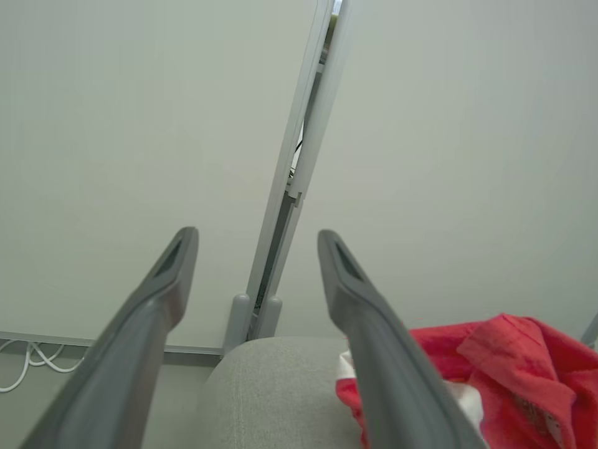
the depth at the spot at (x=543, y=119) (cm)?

72.8 cm

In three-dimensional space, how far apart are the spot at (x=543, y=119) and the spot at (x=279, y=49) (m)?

0.620 m

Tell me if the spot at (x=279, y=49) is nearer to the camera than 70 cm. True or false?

true

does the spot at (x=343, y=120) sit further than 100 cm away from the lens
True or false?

false

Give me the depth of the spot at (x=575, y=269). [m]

0.952 m

